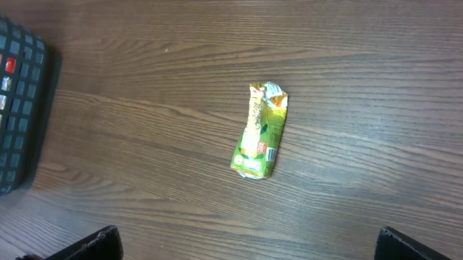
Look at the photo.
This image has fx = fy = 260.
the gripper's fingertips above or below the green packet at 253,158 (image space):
below
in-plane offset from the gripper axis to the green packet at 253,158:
right by 0.8 cm, down by 10.0 cm
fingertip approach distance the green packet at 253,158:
25.7 cm
